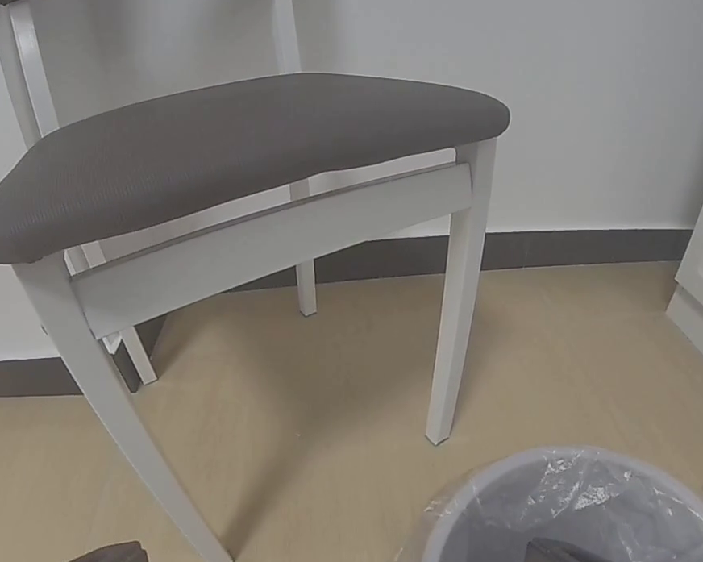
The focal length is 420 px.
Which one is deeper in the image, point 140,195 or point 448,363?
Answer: point 448,363
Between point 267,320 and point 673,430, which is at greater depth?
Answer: point 267,320
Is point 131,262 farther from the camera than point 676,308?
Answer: no
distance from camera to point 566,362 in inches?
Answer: 26.7
